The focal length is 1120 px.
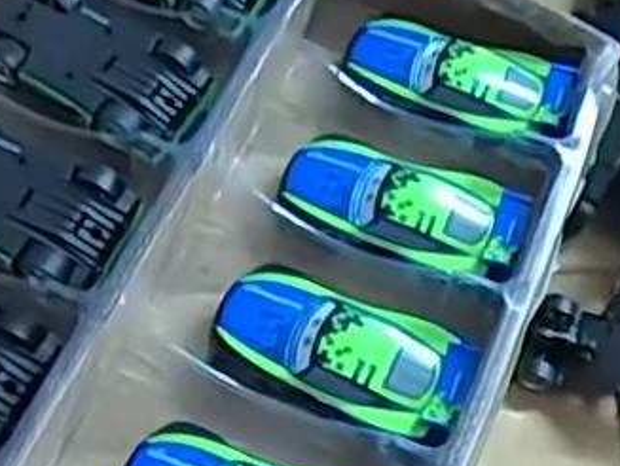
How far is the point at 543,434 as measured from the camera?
650 mm

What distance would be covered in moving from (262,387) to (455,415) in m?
0.080

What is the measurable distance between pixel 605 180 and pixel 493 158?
0.198 metres

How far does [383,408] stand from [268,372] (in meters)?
0.050

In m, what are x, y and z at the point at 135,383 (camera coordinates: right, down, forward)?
(-0.074, 0.064, 0.472)

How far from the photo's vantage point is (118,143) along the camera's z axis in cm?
50.7

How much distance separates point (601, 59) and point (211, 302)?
0.215 meters

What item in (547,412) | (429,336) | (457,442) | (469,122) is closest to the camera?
(457,442)

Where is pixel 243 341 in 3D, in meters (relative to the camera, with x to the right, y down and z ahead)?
(-0.028, 0.045, 0.463)

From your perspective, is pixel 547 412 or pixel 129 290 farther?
pixel 547 412

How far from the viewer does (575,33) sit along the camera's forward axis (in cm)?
55.0

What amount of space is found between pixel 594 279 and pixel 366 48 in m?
0.247

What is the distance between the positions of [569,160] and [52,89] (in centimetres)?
23.5

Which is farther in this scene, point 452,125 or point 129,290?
point 452,125

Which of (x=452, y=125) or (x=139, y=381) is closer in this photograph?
(x=139, y=381)

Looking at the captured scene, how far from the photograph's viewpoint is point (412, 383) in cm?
45.6

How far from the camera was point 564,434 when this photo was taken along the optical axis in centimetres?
65.2

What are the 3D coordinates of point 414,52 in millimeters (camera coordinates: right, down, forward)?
(51, -89, 553)

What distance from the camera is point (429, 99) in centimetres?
53.8

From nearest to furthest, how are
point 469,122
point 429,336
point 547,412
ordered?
point 429,336, point 469,122, point 547,412

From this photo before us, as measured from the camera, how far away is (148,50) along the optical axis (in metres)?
0.524

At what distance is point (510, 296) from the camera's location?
46.0 centimetres

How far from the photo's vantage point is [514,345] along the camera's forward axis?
17.63 inches
